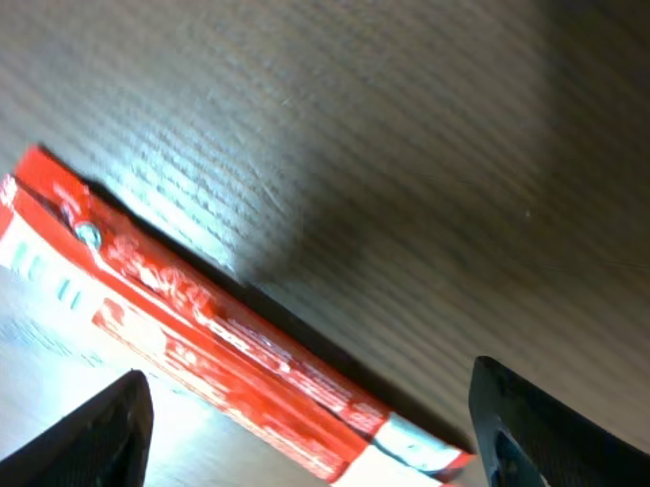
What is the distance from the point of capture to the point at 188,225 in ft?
0.389

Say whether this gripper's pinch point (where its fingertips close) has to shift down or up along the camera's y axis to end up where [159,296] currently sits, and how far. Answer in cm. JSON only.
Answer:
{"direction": "up", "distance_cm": 1.9}

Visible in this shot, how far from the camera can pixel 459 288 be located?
4.78 inches

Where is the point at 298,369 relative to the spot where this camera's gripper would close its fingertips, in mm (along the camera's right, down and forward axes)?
(-2, 2, 31)

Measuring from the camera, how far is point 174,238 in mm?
120

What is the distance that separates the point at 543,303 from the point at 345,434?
2.64 inches

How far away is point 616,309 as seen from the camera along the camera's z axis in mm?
122

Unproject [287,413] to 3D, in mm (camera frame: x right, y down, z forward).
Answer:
(-11, 50, 129)

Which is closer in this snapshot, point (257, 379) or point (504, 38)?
point (504, 38)

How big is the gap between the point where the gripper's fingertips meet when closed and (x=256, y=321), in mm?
34

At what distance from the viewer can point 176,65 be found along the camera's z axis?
0.108 metres

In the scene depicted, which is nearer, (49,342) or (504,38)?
(504,38)

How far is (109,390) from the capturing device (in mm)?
76

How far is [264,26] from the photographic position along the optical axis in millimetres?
106

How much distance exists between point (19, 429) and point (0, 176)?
82mm

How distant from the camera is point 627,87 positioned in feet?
0.355

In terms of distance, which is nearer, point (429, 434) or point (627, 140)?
point (627, 140)

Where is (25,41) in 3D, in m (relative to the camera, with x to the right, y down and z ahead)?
(-0.077, -0.052, 0.107)

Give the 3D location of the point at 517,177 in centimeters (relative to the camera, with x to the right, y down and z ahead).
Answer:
(4.9, -1.7, 11.4)

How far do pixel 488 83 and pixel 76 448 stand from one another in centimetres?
11.2

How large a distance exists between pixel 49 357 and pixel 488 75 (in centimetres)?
14.7

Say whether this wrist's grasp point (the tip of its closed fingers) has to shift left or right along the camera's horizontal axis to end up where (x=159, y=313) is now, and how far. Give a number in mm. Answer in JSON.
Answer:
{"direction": "left", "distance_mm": 42}

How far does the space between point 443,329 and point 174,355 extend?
7.8cm

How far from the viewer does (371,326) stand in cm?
12.5

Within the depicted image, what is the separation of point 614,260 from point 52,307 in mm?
157
